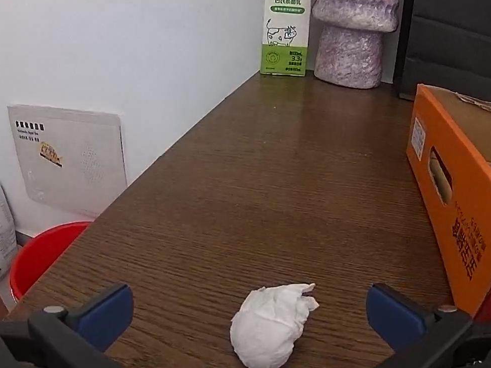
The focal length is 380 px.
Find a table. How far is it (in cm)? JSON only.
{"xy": [254, 170], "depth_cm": 30.0}
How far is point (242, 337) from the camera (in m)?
0.148
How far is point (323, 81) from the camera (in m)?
0.557
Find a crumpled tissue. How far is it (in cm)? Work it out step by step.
Position in the image: (270, 328)
Opposite edges: (244, 366), (292, 283)
Apparent size = sqrt((292 - 244)**2 + (366 - 283)**2) = 96 px
Actual size ~ 4.0 cm
Depth = focal length * actual size / apparent size = 380 * 4.0 / 96 = 15.8 cm
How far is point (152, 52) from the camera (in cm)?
71.2
